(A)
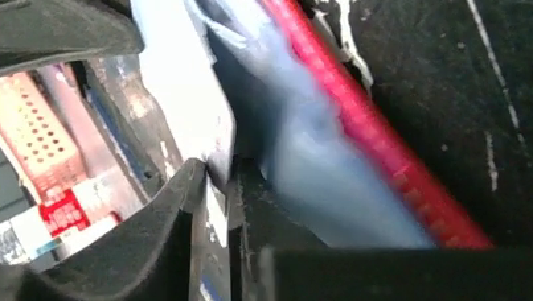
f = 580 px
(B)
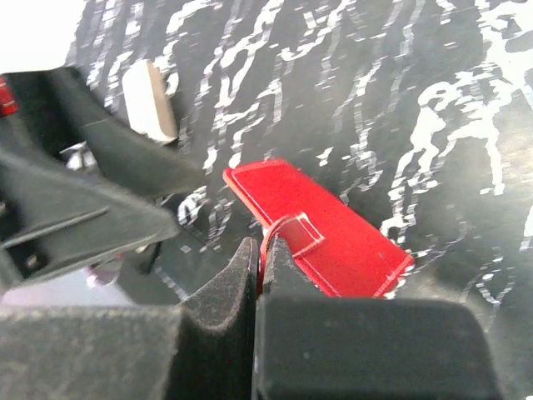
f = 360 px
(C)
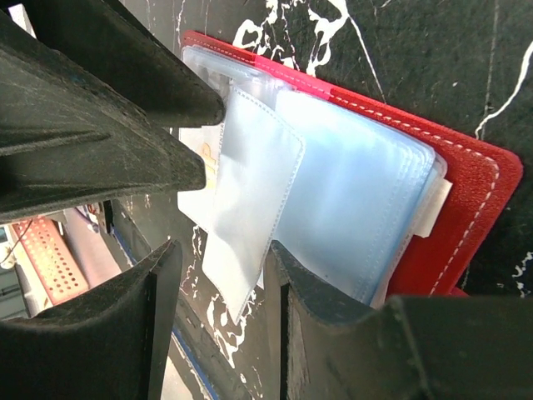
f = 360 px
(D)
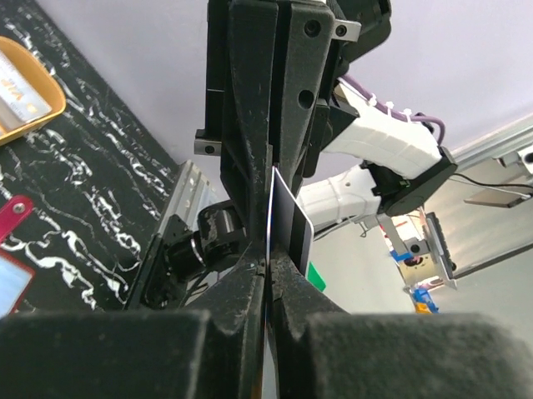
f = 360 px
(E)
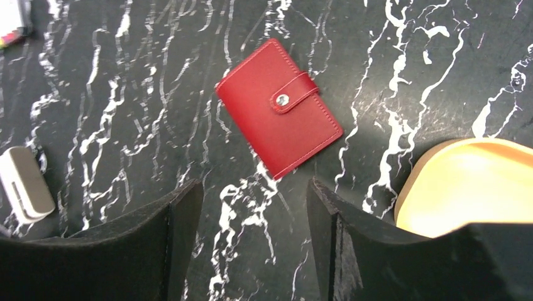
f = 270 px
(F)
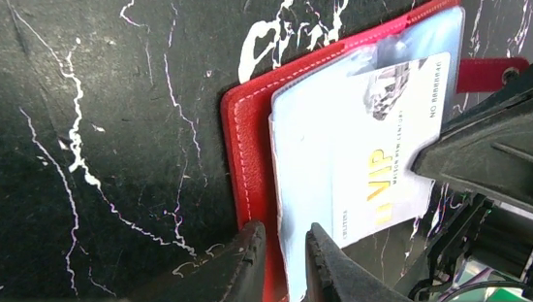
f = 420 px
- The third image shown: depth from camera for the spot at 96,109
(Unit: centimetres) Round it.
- roughly 10 centimetres
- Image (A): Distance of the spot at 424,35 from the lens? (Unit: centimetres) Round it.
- roughly 8 centimetres
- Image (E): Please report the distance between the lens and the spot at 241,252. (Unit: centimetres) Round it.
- roughly 28 centimetres
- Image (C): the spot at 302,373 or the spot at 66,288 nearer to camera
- the spot at 302,373
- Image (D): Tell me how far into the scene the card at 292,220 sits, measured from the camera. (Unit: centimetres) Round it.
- roughly 13 centimetres
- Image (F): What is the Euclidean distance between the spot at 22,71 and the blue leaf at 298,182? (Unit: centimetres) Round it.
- roughly 9 centimetres
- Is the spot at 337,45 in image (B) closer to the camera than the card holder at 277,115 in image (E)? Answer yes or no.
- no
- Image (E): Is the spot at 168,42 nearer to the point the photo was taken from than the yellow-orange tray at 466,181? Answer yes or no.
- no
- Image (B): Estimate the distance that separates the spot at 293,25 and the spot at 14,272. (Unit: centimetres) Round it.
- roughly 29 centimetres
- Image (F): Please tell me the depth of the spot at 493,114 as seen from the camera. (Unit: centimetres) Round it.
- roughly 18 centimetres
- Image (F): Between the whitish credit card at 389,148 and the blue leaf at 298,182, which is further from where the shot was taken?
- the whitish credit card
